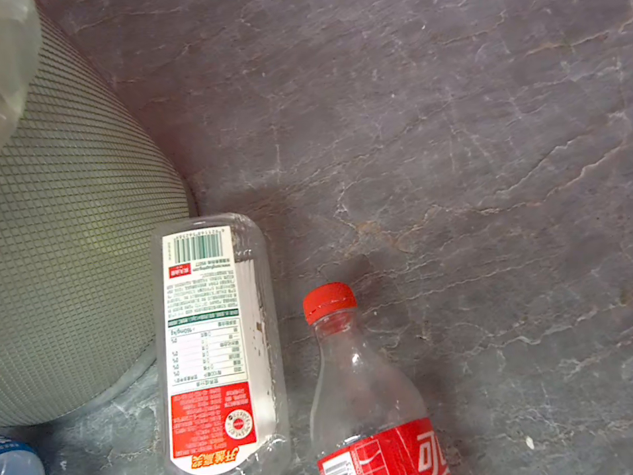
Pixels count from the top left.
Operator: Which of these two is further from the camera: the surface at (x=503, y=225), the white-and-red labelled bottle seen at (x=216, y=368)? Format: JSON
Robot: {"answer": "surface at (x=503, y=225)"}
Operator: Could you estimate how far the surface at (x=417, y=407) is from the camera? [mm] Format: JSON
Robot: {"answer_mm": 211}
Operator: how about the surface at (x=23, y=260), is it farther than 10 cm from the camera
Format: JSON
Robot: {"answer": true}
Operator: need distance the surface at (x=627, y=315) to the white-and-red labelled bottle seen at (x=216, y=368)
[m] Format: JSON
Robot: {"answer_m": 0.232}
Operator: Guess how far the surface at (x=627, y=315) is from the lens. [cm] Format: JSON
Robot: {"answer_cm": 23.8}
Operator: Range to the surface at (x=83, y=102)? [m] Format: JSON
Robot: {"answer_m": 0.247}
